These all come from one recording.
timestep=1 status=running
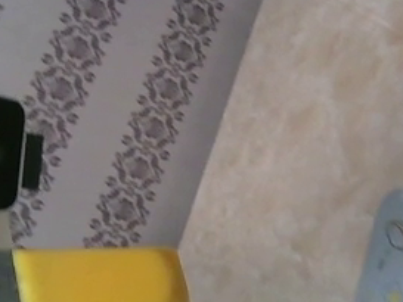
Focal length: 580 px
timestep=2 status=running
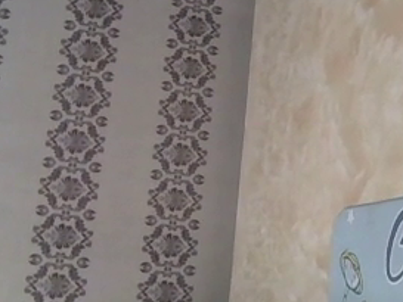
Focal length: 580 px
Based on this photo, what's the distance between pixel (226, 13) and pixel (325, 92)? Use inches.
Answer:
15.1 inches
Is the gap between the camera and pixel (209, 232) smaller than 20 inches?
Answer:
Nope
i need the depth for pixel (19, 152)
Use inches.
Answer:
29.3 inches
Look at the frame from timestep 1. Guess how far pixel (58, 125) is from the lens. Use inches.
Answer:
30.6 inches
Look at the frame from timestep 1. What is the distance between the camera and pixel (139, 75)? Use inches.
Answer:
32.3 inches
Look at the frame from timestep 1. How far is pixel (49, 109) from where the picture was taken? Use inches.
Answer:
30.5 inches
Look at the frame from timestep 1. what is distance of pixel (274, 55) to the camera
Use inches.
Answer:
28.0 inches
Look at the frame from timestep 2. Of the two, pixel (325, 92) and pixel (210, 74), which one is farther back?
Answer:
Pixel (210, 74)
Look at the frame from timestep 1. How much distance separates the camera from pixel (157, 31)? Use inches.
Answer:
32.8 inches
